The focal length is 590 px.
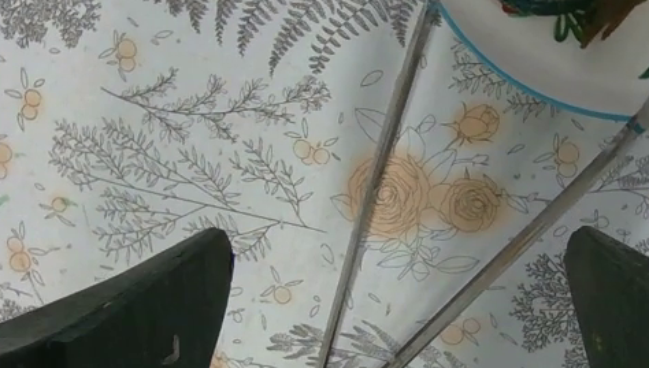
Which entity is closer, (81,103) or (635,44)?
(635,44)

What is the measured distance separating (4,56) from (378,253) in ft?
0.738

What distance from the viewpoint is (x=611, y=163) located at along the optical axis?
262mm

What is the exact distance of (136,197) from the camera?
1.076 ft

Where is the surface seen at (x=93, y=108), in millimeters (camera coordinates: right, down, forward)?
(-119, -40, 327)

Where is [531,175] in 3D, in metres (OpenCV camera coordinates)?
(0.099, -0.004, 0.273)

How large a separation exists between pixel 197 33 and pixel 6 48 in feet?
0.357

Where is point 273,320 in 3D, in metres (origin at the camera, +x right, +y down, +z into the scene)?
(-0.026, 0.072, 0.318)

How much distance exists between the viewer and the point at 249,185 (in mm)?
311

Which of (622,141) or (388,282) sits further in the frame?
(388,282)

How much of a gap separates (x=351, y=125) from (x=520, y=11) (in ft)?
0.316

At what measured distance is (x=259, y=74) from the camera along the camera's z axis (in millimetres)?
301

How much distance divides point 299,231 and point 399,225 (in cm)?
5.2

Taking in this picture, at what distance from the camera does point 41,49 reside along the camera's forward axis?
329mm

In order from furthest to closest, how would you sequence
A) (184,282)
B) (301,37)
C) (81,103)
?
(81,103)
(301,37)
(184,282)

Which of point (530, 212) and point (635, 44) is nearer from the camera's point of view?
point (635, 44)

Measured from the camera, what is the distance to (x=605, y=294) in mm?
116

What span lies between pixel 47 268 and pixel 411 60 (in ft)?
0.756

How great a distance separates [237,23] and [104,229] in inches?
5.21

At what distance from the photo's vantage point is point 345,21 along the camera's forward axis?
0.937ft

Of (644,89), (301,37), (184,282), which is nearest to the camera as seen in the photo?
(184,282)

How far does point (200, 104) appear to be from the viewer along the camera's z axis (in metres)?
0.311

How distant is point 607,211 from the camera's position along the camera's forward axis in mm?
266
